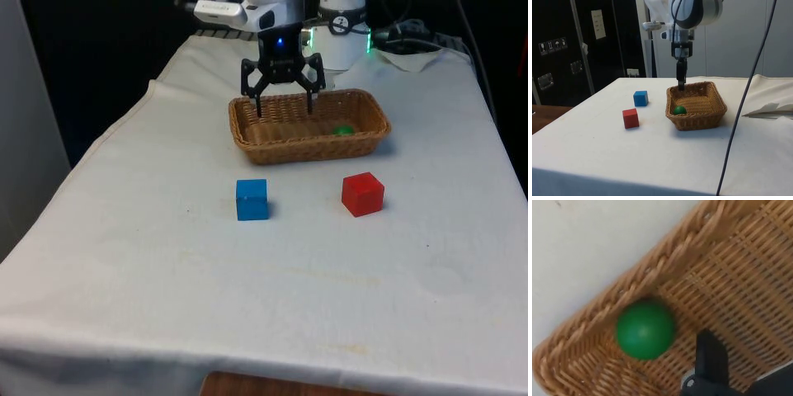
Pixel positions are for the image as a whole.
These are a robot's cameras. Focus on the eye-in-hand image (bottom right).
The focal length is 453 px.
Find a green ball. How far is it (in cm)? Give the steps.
Position in the image: (644, 328)
Edges: (623, 350), (668, 309)
Size in pixels = sqrt((668 - 623)^2 + (350 - 309)^2) = 61 px
Physical size: about 4.4 cm
Depth = focal length * physical size / size in pixels = 453 * 4.4 / 61 = 32.7 cm
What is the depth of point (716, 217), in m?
0.247
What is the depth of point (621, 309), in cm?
30.9
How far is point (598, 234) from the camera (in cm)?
32.3
